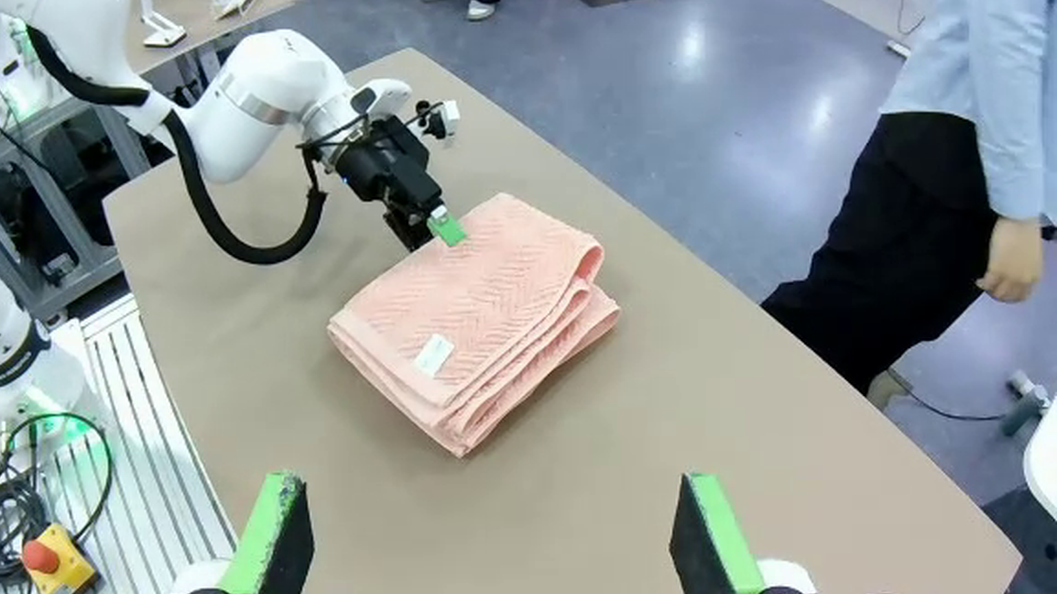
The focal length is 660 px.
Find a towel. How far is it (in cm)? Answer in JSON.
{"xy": [460, 330], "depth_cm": 63.6}
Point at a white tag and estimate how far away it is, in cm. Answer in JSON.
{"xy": [431, 354], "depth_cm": 62.1}
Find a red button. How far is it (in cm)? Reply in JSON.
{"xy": [41, 560], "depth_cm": 62.4}
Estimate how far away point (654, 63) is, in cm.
259.6
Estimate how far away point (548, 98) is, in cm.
248.9
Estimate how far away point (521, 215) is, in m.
0.729
